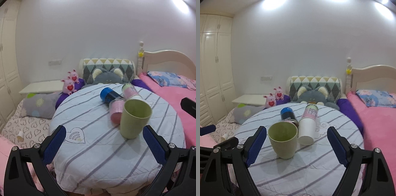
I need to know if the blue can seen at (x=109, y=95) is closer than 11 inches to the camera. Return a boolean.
false
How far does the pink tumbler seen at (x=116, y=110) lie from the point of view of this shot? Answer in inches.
about 11.5 inches
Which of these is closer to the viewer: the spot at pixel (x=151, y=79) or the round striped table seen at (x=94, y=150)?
the round striped table seen at (x=94, y=150)
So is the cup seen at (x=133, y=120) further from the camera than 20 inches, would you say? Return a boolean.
false
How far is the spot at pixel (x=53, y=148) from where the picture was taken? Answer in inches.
about 2.9 inches
